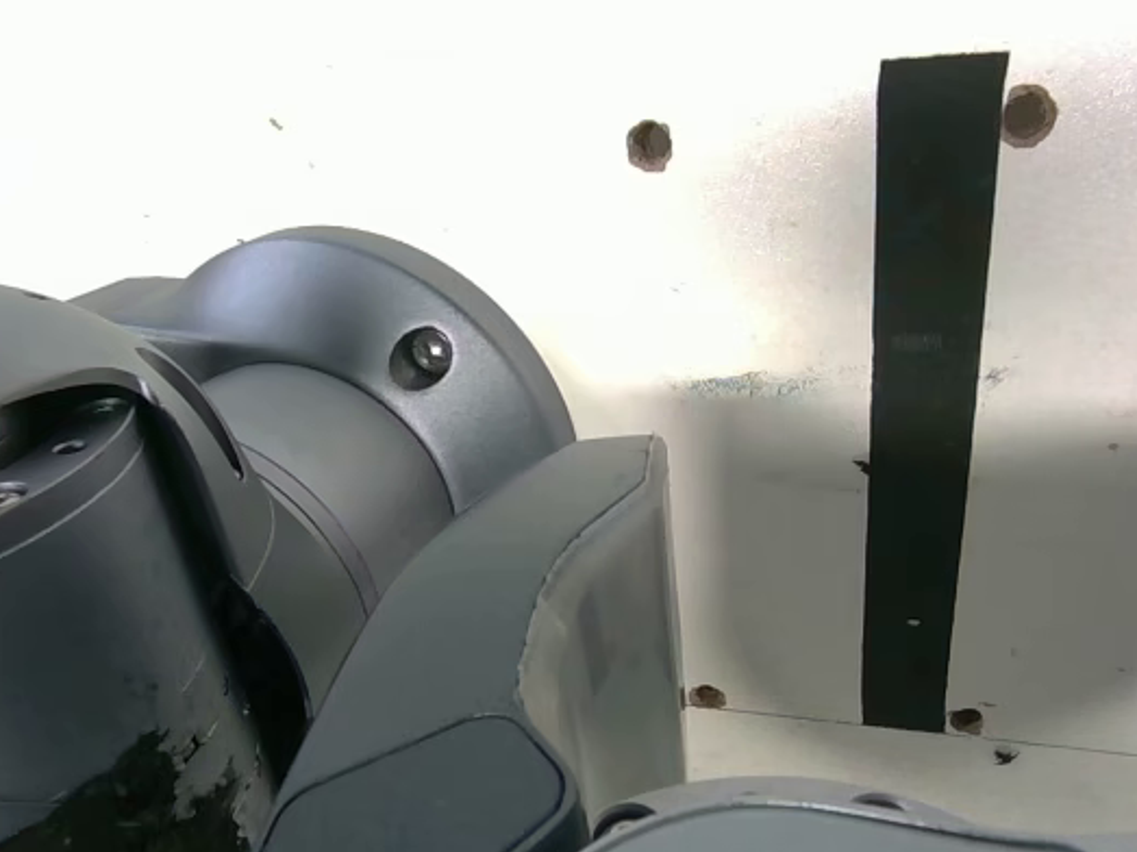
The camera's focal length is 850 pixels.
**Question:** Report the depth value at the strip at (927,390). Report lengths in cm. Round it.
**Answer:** 17 cm

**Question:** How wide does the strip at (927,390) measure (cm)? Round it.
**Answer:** 2 cm

